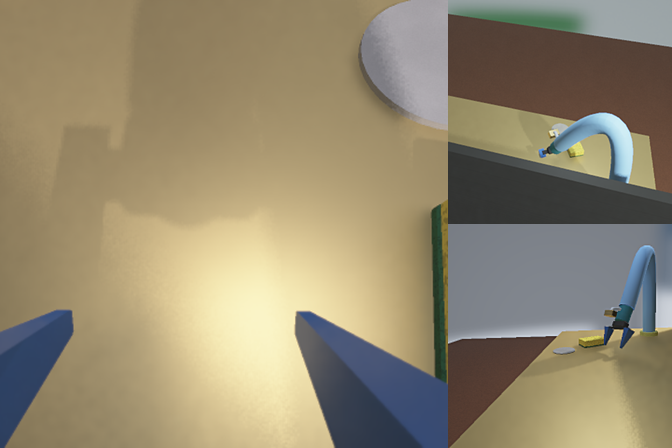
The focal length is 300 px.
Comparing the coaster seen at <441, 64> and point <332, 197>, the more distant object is the coaster seen at <441, 64>.
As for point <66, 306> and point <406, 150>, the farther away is point <406, 150>.
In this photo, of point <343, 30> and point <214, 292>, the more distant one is point <343, 30>.
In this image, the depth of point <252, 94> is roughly 6.9 inches.
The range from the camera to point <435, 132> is 6.5 inches.
